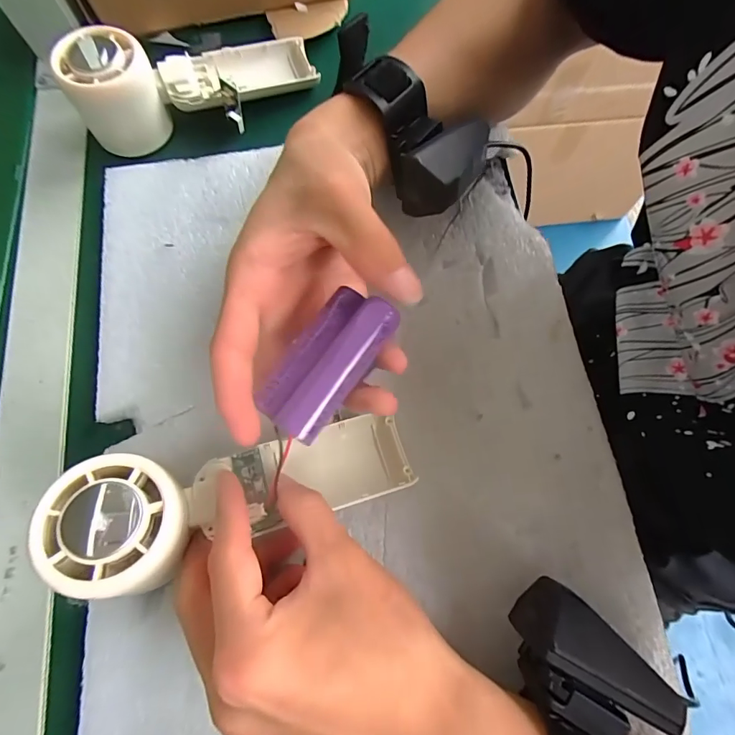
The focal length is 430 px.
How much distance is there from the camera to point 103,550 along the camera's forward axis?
16.9 centimetres

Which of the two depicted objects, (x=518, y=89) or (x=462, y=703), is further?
(x=518, y=89)

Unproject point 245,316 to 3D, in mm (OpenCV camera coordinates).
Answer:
(-50, -21, 176)

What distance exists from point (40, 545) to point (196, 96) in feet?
0.925

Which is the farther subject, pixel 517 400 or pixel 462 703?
pixel 517 400

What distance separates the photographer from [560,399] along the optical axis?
24.3cm

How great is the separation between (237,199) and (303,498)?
203mm

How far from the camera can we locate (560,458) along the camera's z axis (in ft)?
0.768

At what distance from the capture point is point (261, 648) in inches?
5.71

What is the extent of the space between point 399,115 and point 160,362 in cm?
19.3

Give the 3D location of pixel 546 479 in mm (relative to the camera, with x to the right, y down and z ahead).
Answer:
(95, 60, 229)

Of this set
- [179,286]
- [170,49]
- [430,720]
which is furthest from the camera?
[170,49]

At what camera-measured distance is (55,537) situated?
171mm

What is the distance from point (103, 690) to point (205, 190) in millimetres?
285

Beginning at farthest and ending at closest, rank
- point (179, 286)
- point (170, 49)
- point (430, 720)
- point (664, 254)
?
point (170, 49)
point (179, 286)
point (664, 254)
point (430, 720)

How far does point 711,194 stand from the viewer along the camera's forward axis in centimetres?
19.7

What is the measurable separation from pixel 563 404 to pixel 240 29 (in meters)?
0.382

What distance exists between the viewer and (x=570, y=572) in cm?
21.8

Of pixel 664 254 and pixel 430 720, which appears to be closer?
pixel 430 720

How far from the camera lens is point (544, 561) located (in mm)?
219

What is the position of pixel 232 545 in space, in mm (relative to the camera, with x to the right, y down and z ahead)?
(-54, 71, 172)

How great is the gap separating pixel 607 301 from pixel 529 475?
0.228 m

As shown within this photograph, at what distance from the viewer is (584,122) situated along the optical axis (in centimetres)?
81.4
